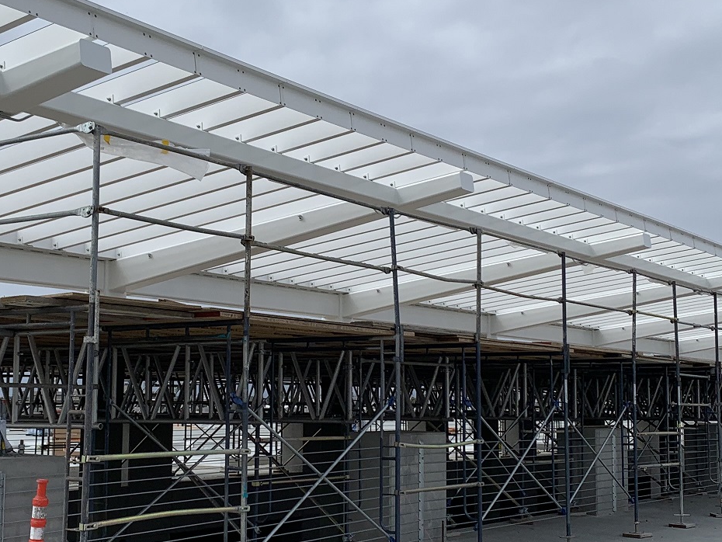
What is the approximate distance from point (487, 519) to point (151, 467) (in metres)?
6.86

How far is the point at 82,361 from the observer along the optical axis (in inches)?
633

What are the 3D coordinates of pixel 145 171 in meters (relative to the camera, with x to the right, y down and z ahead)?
(-3.02, -1.40, 14.41)

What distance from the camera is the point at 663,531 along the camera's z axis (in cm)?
1937

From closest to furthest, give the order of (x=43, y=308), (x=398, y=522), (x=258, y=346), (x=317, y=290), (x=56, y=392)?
(x=43, y=308)
(x=398, y=522)
(x=258, y=346)
(x=56, y=392)
(x=317, y=290)

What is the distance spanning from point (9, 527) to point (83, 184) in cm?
635

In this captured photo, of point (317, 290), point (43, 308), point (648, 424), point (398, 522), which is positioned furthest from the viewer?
point (648, 424)

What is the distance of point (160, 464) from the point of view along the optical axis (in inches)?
829

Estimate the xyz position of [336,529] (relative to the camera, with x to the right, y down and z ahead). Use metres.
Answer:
(-0.45, 4.62, 18.58)

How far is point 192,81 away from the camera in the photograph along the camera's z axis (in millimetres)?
11841

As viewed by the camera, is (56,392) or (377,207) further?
(56,392)

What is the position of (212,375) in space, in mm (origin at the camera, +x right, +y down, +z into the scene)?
(-2167, 1519, 15009)

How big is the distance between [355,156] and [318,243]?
4834mm

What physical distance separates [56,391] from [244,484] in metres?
9.76

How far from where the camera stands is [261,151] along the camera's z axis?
12861 mm

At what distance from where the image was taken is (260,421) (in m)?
13.1

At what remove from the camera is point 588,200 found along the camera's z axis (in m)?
18.6

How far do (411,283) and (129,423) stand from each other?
730 centimetres

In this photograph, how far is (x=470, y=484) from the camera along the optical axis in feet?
45.1

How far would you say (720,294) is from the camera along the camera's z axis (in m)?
24.9

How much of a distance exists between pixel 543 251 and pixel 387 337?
6.99 m

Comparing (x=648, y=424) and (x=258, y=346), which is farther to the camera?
(x=648, y=424)

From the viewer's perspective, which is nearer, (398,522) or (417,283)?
(398,522)
